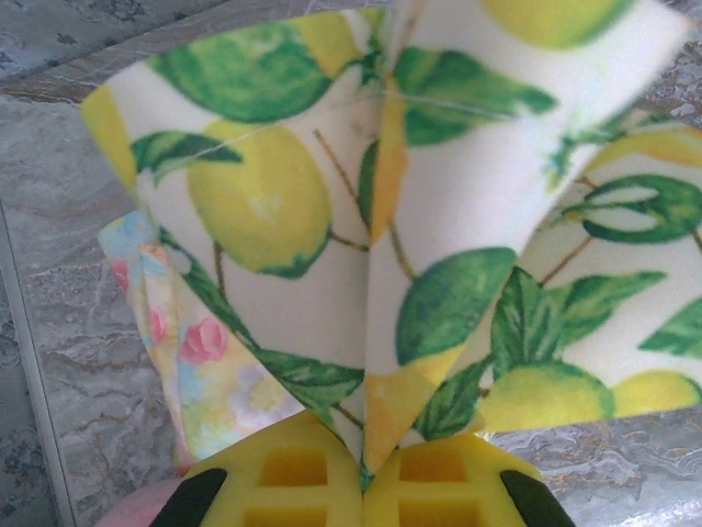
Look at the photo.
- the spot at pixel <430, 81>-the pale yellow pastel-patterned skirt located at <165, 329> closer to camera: the spot at pixel <430, 81>
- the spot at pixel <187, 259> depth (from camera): 6.6 centimetres
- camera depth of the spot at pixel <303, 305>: 6.6 centimetres
